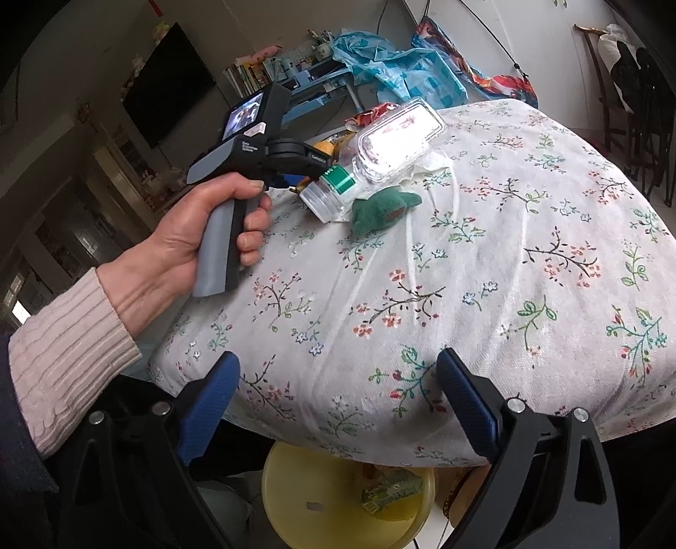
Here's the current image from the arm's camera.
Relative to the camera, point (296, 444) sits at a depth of 0.203 meters.
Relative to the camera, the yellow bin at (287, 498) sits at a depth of 0.270 meters.
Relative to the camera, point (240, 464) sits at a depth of 0.308 meters.
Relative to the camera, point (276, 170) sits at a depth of 0.216 meters.
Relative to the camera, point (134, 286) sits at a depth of 0.163 meters.
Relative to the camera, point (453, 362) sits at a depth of 0.097 meters.
